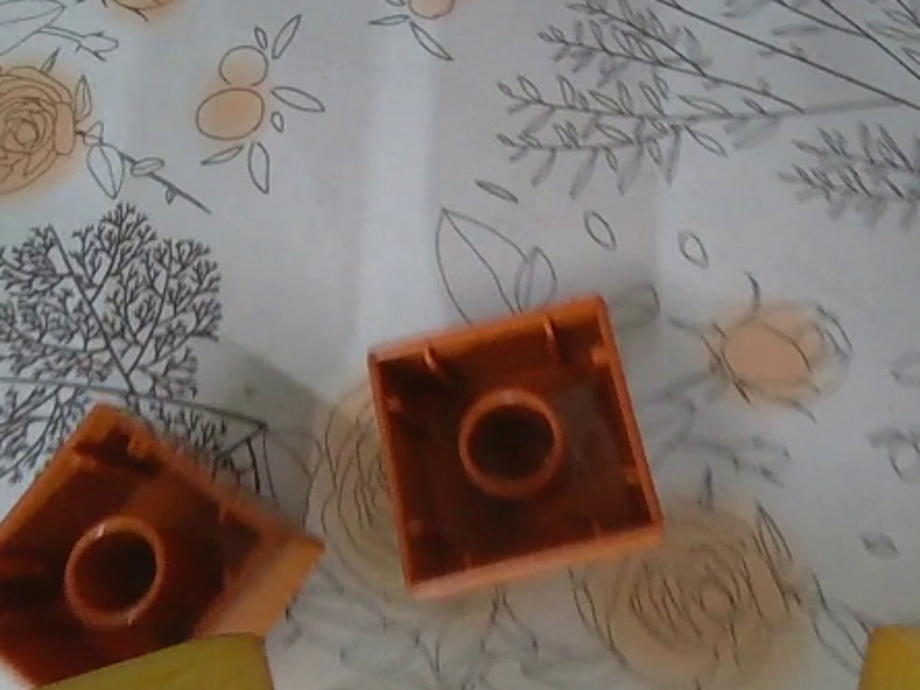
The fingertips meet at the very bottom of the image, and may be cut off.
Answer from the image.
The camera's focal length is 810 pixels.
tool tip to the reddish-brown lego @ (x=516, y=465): 3 centimetres
